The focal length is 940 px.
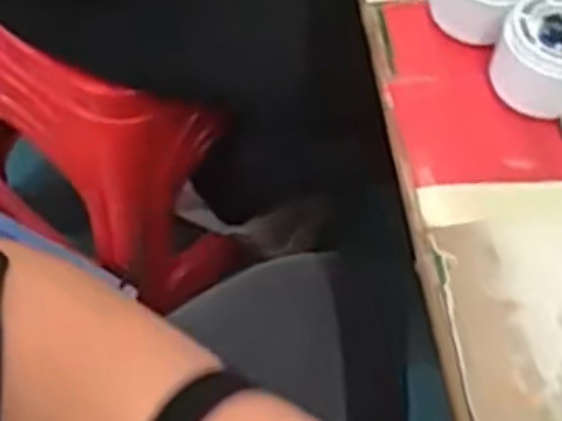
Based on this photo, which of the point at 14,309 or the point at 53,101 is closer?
the point at 14,309

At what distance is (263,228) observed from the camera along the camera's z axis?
1113mm

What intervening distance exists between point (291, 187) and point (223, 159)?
77mm

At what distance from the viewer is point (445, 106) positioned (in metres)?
0.561

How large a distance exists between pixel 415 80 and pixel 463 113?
0.123 feet

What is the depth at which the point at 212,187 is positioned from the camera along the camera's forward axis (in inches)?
41.88

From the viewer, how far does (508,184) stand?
0.533 meters

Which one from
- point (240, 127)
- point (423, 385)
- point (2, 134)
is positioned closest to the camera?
point (423, 385)

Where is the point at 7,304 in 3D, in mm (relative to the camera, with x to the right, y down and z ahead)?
(-127, 44, 437)

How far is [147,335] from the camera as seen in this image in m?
0.441

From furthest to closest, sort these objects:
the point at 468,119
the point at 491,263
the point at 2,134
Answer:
the point at 2,134, the point at 468,119, the point at 491,263

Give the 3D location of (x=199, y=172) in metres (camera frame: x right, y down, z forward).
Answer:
(-0.091, -0.043, 1.048)

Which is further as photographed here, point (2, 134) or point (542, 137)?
point (2, 134)

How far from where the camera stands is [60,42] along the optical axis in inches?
33.72

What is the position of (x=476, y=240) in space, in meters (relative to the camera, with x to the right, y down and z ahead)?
(0.103, 0.015, 0.507)

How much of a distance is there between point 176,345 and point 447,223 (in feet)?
0.542

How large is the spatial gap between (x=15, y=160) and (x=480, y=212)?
0.866 metres

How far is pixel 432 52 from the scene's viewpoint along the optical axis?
58.7 cm

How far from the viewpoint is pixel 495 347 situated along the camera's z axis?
481 mm

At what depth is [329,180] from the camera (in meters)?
0.958

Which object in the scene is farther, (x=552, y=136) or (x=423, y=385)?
(x=423, y=385)

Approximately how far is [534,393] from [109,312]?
0.678 feet
